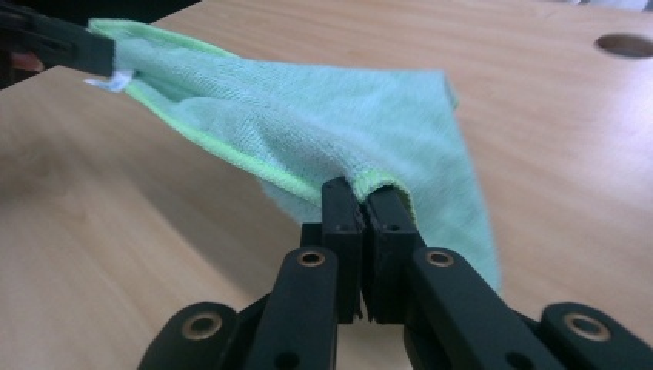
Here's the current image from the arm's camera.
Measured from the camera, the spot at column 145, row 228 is 8.9 inches away.
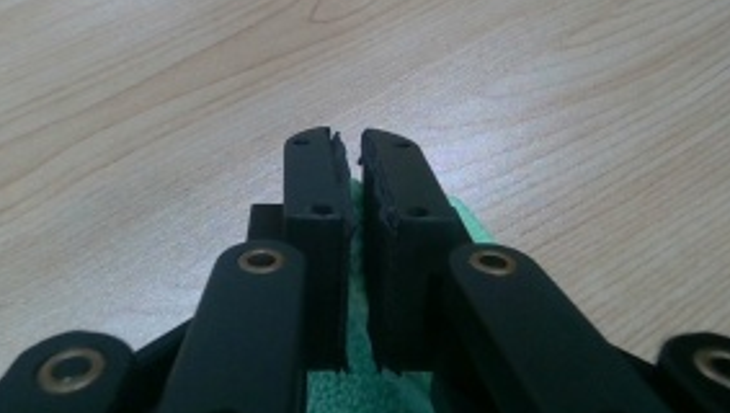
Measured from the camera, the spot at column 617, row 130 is 7.1 inches away.
